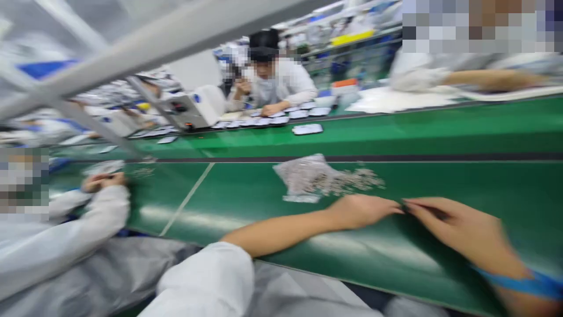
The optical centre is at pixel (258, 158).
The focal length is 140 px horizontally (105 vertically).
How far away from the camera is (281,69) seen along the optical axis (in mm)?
899

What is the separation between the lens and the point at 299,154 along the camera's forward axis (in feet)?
4.00

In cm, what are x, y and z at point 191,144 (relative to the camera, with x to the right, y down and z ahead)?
(-53.4, -15.1, 110.9)

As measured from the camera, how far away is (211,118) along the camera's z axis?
905mm

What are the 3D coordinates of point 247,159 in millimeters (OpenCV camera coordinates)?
(-93, 4, 1289)

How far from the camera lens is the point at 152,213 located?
562 millimetres

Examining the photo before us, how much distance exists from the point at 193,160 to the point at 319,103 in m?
1.15

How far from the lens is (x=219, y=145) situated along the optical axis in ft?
3.69

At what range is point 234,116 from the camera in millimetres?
982

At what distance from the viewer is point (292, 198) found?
391 millimetres

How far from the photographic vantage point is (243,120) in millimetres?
890

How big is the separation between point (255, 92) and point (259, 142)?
18.08 inches

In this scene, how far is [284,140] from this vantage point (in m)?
1.12

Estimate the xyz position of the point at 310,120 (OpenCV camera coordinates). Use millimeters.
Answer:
(272, -269, 720)
